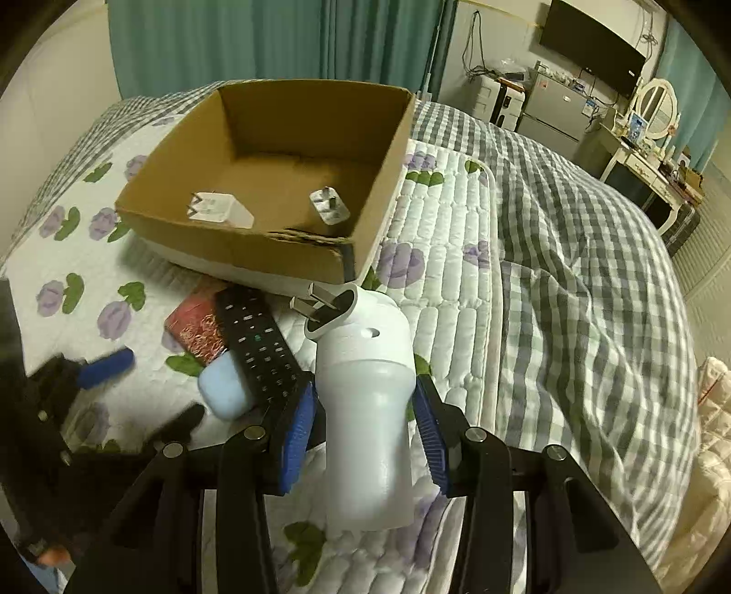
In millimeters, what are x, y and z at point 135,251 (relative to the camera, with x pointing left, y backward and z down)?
(267, -242, -64)

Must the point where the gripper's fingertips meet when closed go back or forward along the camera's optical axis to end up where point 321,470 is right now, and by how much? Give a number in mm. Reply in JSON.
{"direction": "forward", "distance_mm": 29}

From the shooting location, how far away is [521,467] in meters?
0.062

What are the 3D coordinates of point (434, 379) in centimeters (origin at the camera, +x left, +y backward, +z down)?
(-4.6, -17.9, 4.8)

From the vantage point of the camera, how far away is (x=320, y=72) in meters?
1.593

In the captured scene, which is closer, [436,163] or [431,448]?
[431,448]

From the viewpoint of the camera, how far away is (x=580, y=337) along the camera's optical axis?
0.145 metres

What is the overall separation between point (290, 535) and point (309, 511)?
0.021 m

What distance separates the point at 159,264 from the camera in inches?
9.83

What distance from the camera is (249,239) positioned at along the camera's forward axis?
15.1cm

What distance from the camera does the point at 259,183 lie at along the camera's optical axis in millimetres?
292

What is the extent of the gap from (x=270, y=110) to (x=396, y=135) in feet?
0.583

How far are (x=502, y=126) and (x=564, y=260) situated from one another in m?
1.581

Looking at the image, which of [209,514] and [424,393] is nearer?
[424,393]

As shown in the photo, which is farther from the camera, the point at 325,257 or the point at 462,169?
the point at 462,169

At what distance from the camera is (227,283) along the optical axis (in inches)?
9.53

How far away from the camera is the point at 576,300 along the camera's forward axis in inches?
6.35

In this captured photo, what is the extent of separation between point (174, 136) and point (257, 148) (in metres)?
0.127

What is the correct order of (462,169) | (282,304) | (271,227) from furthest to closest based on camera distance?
(462,169), (271,227), (282,304)

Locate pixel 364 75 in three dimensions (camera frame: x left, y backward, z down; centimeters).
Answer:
(0.9, -160.3, -175.0)

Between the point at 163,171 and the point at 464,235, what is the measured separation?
30.4 centimetres

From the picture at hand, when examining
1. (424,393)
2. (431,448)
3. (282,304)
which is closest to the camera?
(431,448)

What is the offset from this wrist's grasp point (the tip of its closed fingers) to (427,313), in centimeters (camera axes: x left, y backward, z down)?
(-4.7, -8.3, -3.1)

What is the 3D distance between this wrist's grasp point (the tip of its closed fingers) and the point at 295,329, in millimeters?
120

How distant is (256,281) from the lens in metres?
0.208

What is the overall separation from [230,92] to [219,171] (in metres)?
0.103

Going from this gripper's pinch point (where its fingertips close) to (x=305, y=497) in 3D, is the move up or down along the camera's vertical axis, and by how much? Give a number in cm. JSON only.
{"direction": "down", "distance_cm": 8.2}
